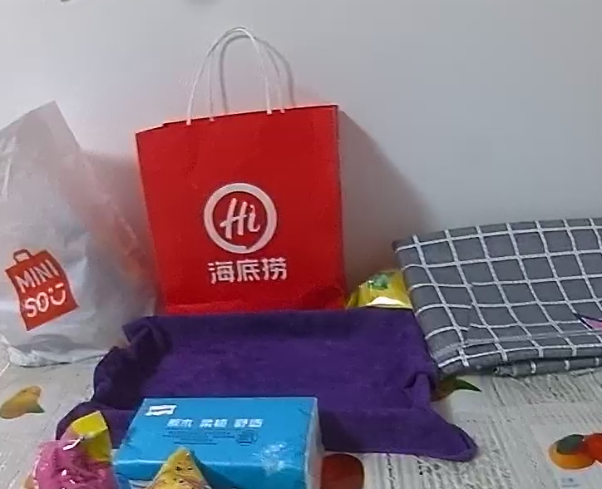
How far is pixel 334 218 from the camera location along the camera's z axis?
0.59m

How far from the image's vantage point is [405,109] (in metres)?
0.65

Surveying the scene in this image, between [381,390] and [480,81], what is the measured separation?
1.378ft

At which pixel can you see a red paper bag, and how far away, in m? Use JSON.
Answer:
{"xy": [244, 219], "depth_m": 0.592}

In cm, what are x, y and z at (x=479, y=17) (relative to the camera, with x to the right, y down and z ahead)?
(21.2, -31.0, 59.9)

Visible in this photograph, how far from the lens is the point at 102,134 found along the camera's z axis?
0.67 m

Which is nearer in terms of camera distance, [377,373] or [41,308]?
[377,373]

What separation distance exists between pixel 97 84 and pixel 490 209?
570 mm

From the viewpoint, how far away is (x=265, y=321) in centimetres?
61.5

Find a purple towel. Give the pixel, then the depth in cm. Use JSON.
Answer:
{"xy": [290, 364], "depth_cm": 55.4}

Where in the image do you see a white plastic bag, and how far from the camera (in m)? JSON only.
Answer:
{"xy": [37, 260], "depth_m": 0.581}

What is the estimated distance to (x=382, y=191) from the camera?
2.245ft

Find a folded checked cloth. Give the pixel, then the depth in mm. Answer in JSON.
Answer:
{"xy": [535, 293], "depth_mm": 586}

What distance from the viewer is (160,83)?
649 mm

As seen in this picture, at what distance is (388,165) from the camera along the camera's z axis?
2.208 feet

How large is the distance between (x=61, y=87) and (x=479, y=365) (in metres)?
0.66

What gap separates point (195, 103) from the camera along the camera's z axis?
0.66 meters

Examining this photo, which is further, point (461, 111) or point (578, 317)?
point (461, 111)

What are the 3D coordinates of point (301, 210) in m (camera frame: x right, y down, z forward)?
(0.000, -0.039, 0.585)

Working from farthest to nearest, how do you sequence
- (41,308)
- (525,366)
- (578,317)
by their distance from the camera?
1. (41,308)
2. (578,317)
3. (525,366)

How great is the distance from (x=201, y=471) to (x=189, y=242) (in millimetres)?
321

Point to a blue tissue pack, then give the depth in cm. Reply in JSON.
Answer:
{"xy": [224, 447], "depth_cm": 34.8}
